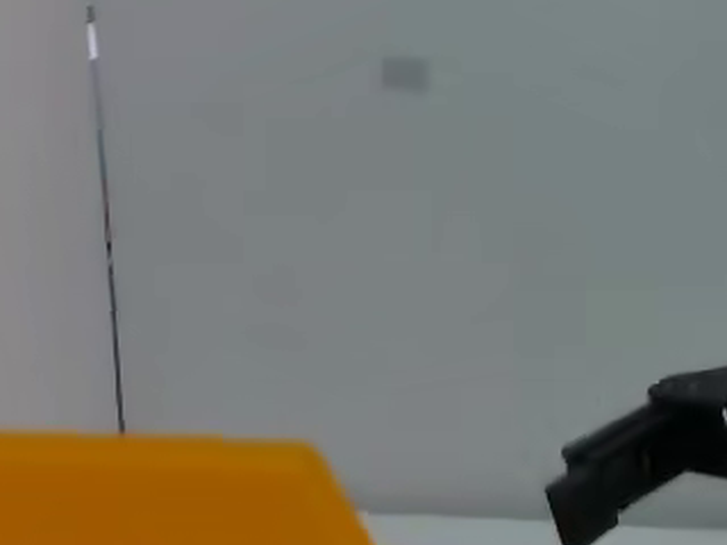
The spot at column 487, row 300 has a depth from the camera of 80 cm.
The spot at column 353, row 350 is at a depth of 83 cm.
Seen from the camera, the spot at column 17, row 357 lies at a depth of 77 cm.
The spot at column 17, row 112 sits 77 cm from the camera.
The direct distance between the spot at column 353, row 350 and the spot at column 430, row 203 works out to 10 cm.
